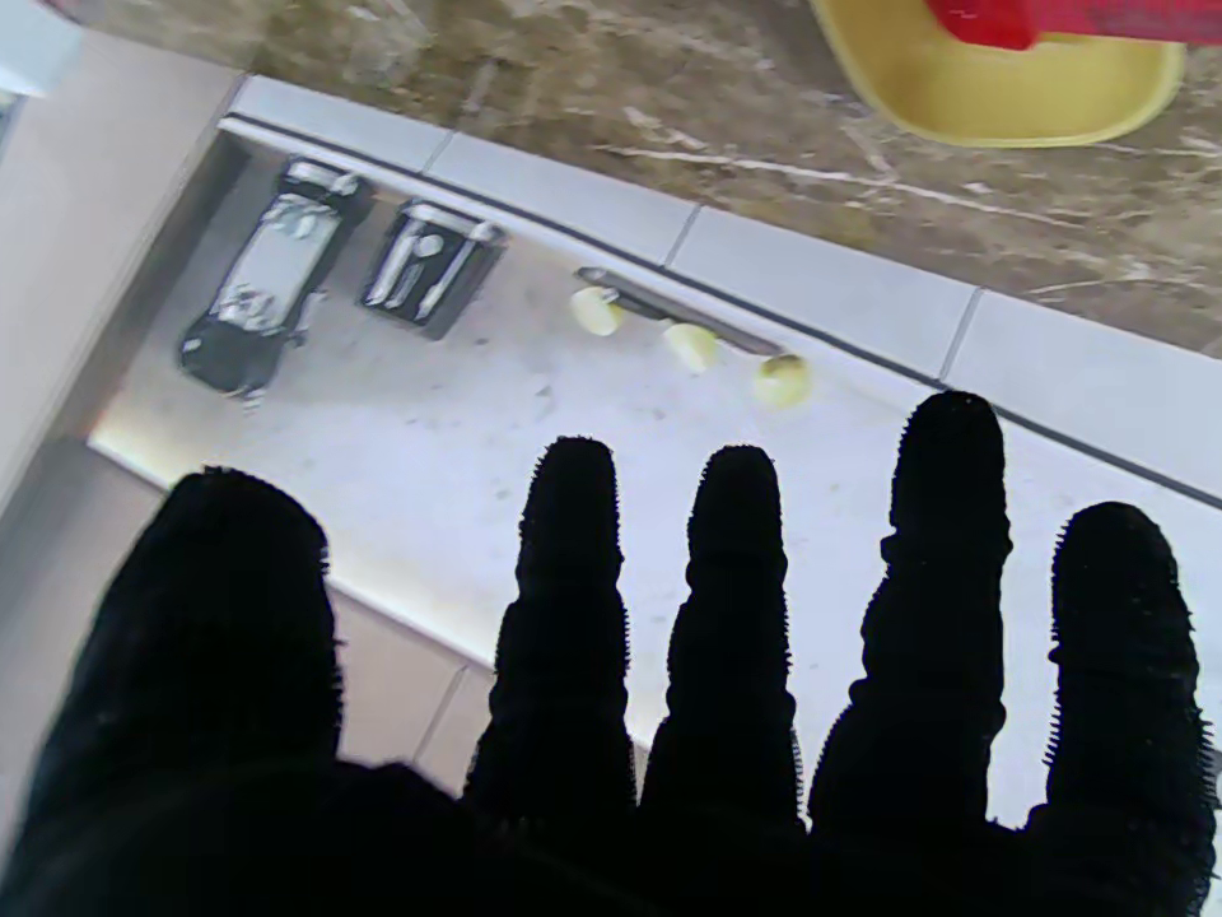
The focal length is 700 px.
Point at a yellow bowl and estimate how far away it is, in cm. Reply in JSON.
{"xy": [1064, 93], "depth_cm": 21.0}
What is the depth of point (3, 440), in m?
0.646
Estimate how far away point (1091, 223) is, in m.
0.313
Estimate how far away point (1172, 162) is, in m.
0.258
